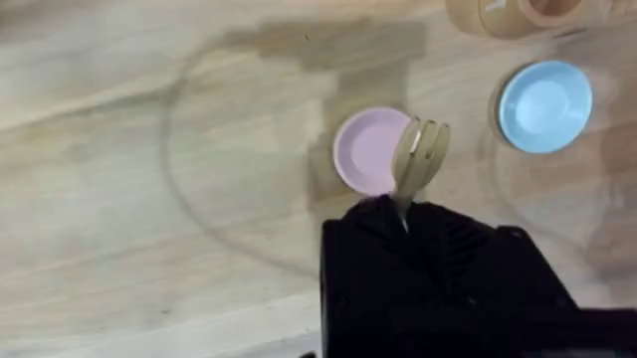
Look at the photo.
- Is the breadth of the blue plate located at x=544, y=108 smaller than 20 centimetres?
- Yes
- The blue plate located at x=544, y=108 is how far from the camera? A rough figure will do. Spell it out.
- Thirty-two centimetres
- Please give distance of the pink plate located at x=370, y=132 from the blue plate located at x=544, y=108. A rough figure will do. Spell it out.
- Fifteen centimetres
